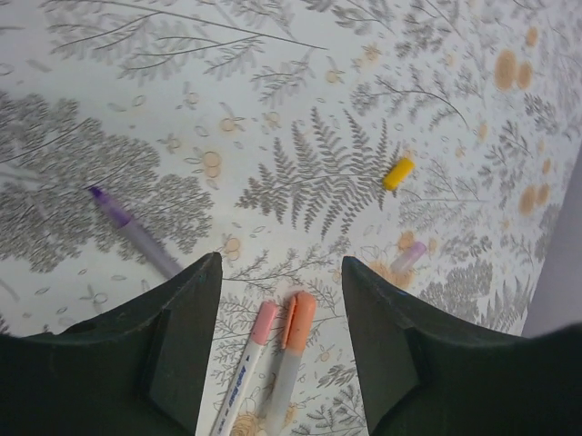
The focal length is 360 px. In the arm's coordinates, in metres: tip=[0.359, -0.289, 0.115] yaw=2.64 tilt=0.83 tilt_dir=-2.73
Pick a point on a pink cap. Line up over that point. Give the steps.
Pink cap: pixel (267, 312)
Where the gripper would land: (197, 217)
Offset right in the image ≈ 0.046 m
Offset up in the image ≈ -0.078 m
Image right, in the arm's axes = (cos(yaw), sin(yaw)) = (cos(2.64), sin(2.64)) = (-0.877, 0.481)
Image up, in the arm's axes = (-sin(yaw), cos(yaw)) = (-0.481, -0.877)
Move = offset right × image right + offset up × image up = 0.046 × (-0.877, 0.481) + (-0.078) × (-0.481, -0.877) = (-0.003, 0.091) m
Goal = tip + move = (0.359, -0.289) + (-0.003, 0.091) = (0.356, -0.198) m
Distance to move = √((-0.003)² + 0.091²) = 0.091 m
Already lined up (within 0.02 m)? 0.091 ≥ 0.02, so no
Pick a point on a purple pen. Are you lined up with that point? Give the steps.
Purple pen: pixel (122, 220)
Where the gripper would land: (197, 217)
Offset right in the image ≈ -0.044 m
Offset up in the image ≈ 0.004 m
Image right, in the arm's axes = (cos(yaw), sin(yaw)) = (cos(2.64), sin(2.64)) = (-0.877, 0.481)
Image up, in the arm's axes = (-sin(yaw), cos(yaw)) = (-0.481, -0.877)
Move = offset right × image right + offset up × image up = -0.044 × (-0.877, 0.481) + 0.004 × (-0.481, -0.877) = (0.037, -0.025) m
Goal = tip + move = (0.359, -0.289) + (0.037, -0.025) = (0.396, -0.314) m
Distance to move = √(0.037² + (-0.025)²) = 0.045 m
Lined up (within 0.02 m)? 0.045 ≥ 0.02, so no
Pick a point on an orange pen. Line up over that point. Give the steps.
Orange pen: pixel (302, 304)
Where the gripper would land: (197, 217)
Offset right in the image ≈ 0.071 m
Offset up in the image ≈ -0.074 m
Image right, in the arm's axes = (cos(yaw), sin(yaw)) = (cos(2.64), sin(2.64)) = (-0.877, 0.481)
Image up, in the arm's axes = (-sin(yaw), cos(yaw)) = (-0.481, -0.877)
Move = offset right × image right + offset up × image up = 0.071 × (-0.877, 0.481) + (-0.074) × (-0.481, -0.877) = (-0.027, 0.099) m
Goal = tip + move = (0.359, -0.289) + (-0.027, 0.099) = (0.332, -0.190) m
Distance to move = √((-0.027)² + 0.099²) = 0.103 m
Already lined up (within 0.02 m)? 0.103 ≥ 0.02, so no
